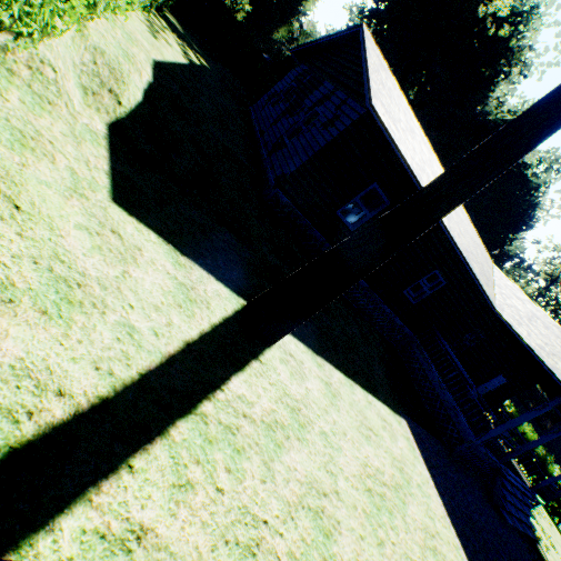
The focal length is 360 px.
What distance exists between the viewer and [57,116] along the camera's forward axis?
5562mm

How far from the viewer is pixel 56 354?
3377 mm

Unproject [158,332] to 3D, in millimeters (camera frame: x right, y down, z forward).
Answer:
(-1516, 631, 4595)

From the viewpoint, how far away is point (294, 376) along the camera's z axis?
6.88 meters

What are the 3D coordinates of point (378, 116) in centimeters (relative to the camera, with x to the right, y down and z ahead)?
(246, -414, 852)

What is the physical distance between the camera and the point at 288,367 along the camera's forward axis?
6.87m

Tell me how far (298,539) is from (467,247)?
40.1ft

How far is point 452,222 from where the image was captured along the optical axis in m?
12.5

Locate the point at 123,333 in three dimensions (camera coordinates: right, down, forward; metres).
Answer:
(-1.75, 0.58, 4.14)

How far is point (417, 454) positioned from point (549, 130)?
8584 mm

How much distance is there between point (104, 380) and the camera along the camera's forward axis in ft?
11.9

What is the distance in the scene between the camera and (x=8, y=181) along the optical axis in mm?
4066

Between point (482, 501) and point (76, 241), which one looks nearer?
point (76, 241)

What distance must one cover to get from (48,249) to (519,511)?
63.9 feet

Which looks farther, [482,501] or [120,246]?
[482,501]

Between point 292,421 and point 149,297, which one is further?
point 292,421

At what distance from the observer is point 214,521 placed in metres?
3.71

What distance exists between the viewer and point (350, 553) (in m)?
5.12

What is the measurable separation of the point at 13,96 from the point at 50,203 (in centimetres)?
200

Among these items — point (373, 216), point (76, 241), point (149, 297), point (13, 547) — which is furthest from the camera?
point (373, 216)

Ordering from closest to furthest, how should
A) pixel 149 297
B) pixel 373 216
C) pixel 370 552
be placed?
pixel 149 297 < pixel 370 552 < pixel 373 216

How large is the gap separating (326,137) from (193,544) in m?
9.88

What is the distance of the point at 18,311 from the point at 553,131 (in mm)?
7192
